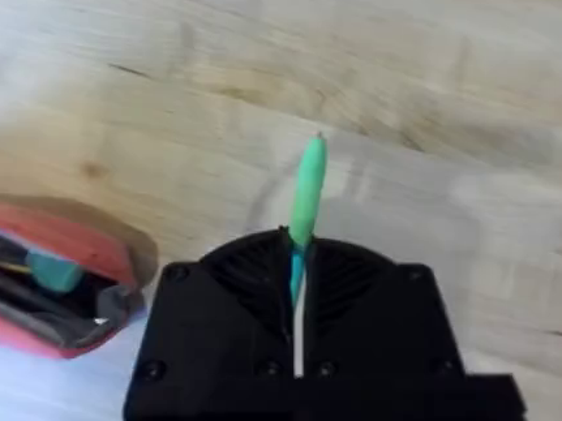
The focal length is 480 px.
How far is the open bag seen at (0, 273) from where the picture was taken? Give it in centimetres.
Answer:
36.1 centimeters.
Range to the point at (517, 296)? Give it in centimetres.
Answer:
36.8 centimeters.
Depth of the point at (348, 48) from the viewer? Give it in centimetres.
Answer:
35.8 centimeters.
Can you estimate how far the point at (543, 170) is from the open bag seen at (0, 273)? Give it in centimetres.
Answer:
41.5 centimeters.
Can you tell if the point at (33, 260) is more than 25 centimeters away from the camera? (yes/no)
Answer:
Yes.
